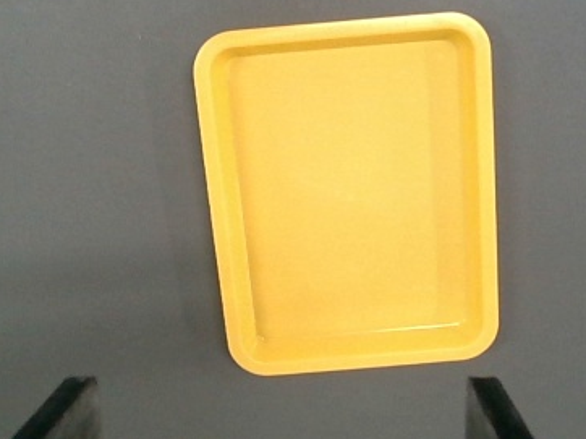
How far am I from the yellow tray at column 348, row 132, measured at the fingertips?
~44.7 centimetres
